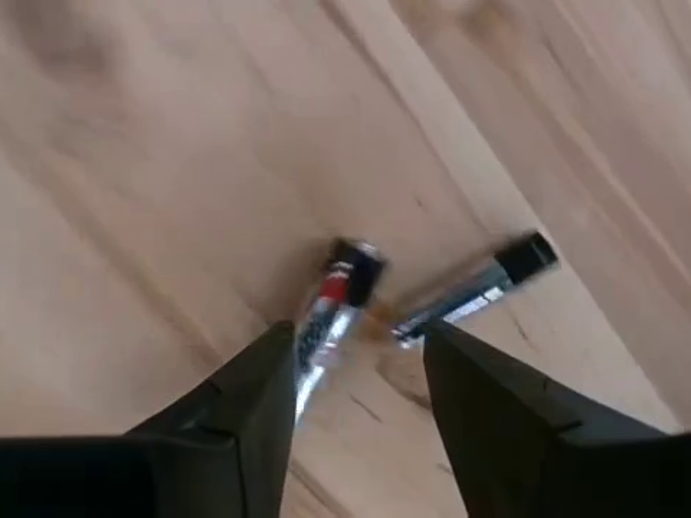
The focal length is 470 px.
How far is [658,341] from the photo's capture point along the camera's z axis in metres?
0.129

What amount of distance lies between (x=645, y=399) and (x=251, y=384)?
118mm

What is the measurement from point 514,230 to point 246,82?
0.076 metres

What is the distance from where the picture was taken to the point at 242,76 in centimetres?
11.1

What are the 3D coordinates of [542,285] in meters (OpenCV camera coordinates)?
(0.051, 0.007, 0.125)

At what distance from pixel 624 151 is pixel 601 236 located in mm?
21

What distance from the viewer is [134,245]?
12.0 cm

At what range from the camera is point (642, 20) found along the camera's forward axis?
0.111m

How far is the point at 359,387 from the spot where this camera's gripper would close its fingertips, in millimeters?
26

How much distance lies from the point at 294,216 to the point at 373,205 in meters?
0.020

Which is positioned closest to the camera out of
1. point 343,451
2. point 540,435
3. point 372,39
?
point 540,435

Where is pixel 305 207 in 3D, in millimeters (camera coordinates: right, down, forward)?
(-10, -13, 119)

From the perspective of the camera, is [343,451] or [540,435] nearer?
[540,435]

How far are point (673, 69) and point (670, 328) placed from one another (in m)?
0.066

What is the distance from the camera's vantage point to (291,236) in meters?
0.120

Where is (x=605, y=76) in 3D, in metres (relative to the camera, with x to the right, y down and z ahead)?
(0.062, -0.043, 0.114)

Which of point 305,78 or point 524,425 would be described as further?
point 305,78

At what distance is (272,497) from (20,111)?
10.9cm

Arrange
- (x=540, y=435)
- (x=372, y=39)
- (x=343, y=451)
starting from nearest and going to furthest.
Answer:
(x=540, y=435) < (x=372, y=39) < (x=343, y=451)

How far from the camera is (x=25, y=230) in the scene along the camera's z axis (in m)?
0.118

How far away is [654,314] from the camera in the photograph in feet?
0.417

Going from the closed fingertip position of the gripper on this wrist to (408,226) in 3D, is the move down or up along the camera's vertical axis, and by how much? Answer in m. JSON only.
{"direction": "up", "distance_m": 0.027}

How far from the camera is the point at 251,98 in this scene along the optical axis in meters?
0.112

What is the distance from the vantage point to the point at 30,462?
3.2 cm

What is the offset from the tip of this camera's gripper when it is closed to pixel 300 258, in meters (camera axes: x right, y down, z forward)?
(-0.017, -0.019, 0.012)

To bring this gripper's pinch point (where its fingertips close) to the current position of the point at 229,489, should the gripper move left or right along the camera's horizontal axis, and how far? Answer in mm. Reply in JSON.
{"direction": "left", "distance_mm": 18}

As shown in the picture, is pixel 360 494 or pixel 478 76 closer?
pixel 478 76
